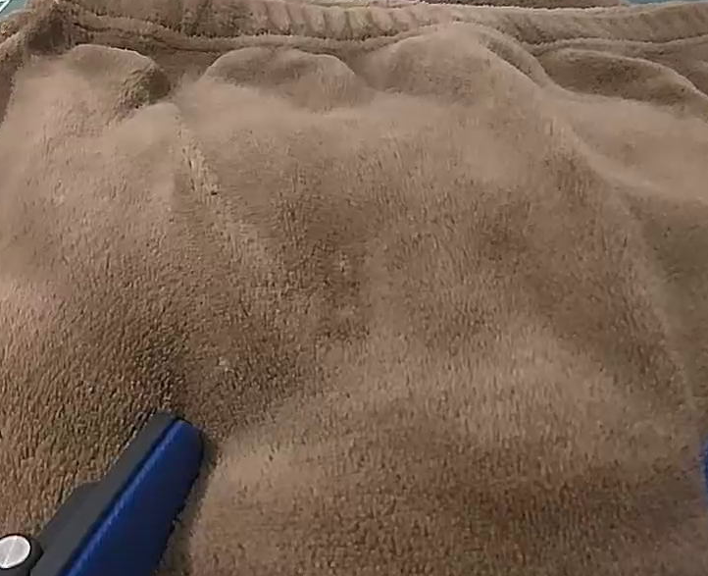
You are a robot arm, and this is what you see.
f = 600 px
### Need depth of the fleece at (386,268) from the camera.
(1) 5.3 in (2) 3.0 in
(1) 5.3 in

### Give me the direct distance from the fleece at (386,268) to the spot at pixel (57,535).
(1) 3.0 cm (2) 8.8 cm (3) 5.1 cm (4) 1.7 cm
(2) 8.8 cm

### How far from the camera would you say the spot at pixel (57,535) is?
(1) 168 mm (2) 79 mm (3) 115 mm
(2) 79 mm

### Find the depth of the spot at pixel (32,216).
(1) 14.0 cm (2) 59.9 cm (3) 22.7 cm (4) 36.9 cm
(1) 14.0 cm

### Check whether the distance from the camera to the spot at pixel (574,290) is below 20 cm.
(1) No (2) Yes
(2) Yes

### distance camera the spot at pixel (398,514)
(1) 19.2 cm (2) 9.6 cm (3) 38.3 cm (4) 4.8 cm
(2) 9.6 cm

